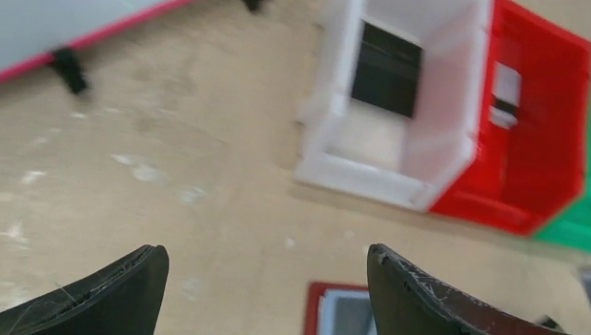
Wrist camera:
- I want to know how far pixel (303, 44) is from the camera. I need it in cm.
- Pixel (303, 44) sits 35.7 centimetres from the camera.
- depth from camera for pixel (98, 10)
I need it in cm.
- Pixel (98, 10) is at a depth of 26.4 centimetres.
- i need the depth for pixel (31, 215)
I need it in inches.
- The depth of pixel (31, 215) is 10.6 inches.
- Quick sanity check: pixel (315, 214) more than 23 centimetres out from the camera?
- yes
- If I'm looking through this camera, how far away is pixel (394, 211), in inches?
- The z-distance from the camera to pixel (394, 211) is 14.6 inches.
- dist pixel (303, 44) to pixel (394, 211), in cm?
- Pixel (394, 211) lies at a distance from pixel (303, 44) of about 16.7 centimetres.
